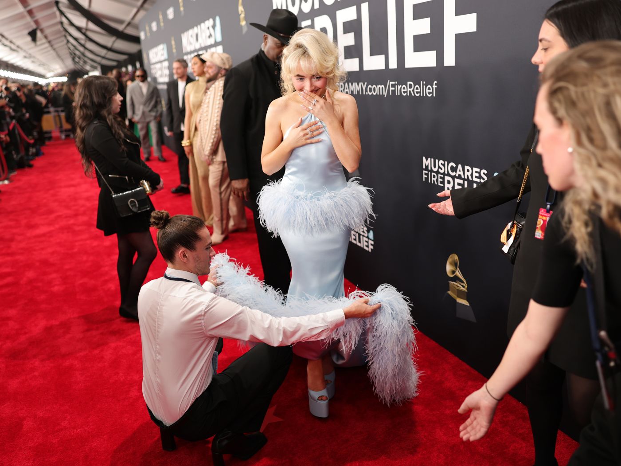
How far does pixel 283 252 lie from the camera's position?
136 inches

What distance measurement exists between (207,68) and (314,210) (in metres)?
3.13

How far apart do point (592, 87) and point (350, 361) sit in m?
2.25

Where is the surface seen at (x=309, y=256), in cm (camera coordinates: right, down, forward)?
(-1, 11, 258)

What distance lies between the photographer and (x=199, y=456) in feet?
7.93

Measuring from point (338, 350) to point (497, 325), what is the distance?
2.70ft

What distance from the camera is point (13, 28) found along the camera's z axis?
22467mm

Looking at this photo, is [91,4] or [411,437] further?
[91,4]

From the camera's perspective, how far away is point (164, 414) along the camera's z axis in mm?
2178

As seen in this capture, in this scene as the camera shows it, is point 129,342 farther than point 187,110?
No

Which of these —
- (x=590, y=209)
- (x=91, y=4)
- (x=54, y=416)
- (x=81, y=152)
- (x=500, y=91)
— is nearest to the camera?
(x=590, y=209)

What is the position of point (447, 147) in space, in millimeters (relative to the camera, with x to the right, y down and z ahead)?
(721, -449, 2805)

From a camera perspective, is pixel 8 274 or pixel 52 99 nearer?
pixel 8 274

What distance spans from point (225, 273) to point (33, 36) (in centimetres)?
2486

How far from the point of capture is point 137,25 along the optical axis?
18322 millimetres

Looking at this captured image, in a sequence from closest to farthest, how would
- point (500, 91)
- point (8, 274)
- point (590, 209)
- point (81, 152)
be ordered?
1. point (590, 209)
2. point (500, 91)
3. point (81, 152)
4. point (8, 274)

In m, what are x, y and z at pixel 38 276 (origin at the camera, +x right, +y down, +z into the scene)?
(-2.54, 0.41, 4.94)

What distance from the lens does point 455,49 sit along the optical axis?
2581 millimetres

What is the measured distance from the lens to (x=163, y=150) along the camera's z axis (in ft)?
41.3

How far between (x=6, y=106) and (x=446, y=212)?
1108 centimetres

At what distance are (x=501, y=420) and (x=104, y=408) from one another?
205cm

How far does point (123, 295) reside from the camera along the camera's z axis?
388 cm

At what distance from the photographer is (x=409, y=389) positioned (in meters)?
2.64
